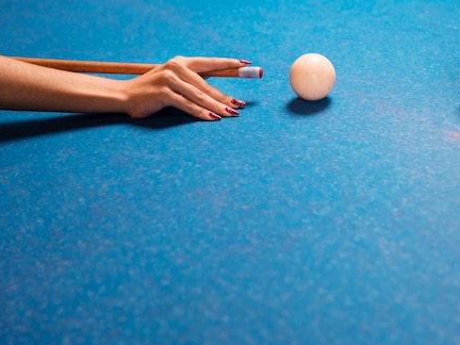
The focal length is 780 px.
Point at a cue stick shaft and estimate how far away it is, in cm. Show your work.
Location: (128, 67)
Opposite edges: (15, 59), (260, 74)
Size in pixels = sqrt((260 - 15)^2 + (74 - 59)^2) = 245 px
Physical size: about 30.2 cm
Distance = focal length * physical size / size in pixels = 780 * 30.2 / 245 = 96.1 cm
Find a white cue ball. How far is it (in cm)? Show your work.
Location: (312, 77)
Opposite edges: (312, 53), (312, 100)
Size in pixels = 100 - 53 = 47 px
Physical size: about 5.5 cm
Distance = focal length * physical size / size in pixels = 780 * 5.5 / 47 = 91.3 cm
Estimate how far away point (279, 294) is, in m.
0.669
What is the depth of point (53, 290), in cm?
68.9
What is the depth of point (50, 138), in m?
0.888
